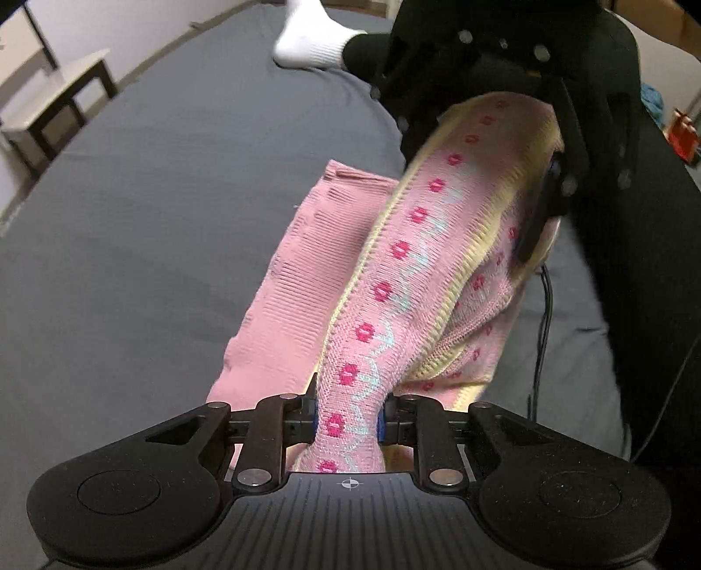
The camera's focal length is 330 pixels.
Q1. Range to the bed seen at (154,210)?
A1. Roughly 27.0 centimeters

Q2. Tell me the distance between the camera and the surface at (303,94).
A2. Roughly 34.8 centimeters

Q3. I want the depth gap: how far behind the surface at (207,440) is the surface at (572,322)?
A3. Roughly 16.6 centimeters

